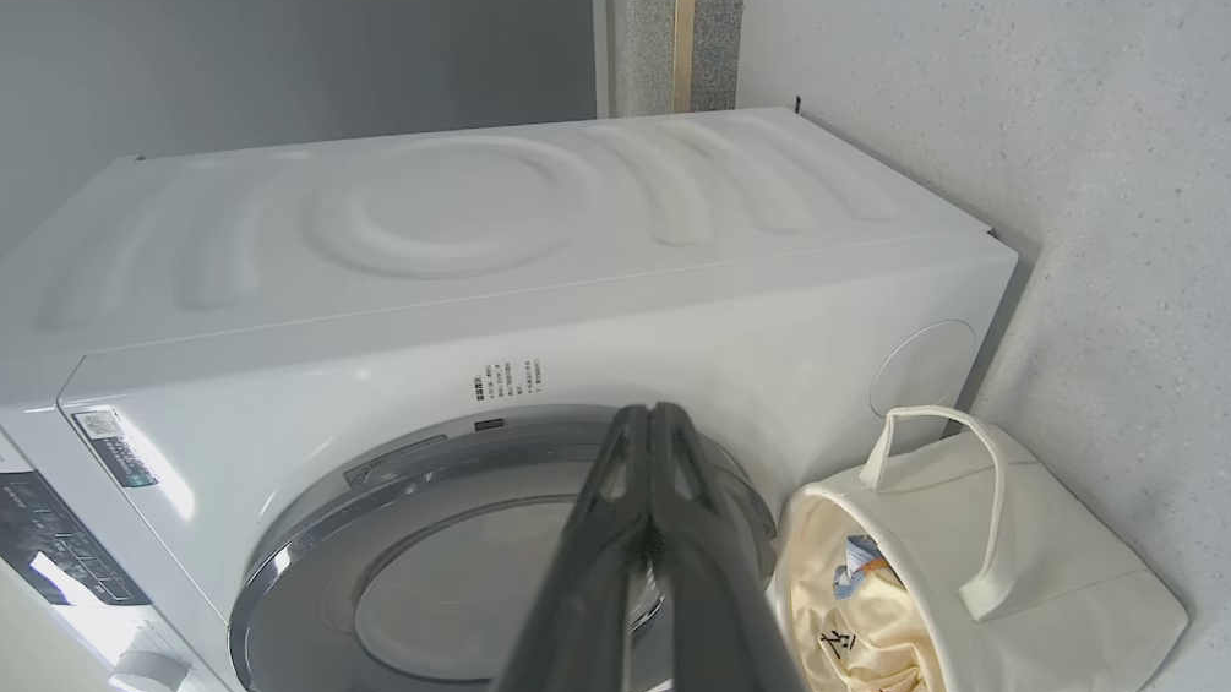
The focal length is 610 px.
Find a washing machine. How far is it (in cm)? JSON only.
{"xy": [249, 413], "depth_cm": 39.4}
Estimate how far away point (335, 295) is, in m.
0.41
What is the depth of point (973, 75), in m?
0.56
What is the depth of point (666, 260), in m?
0.46
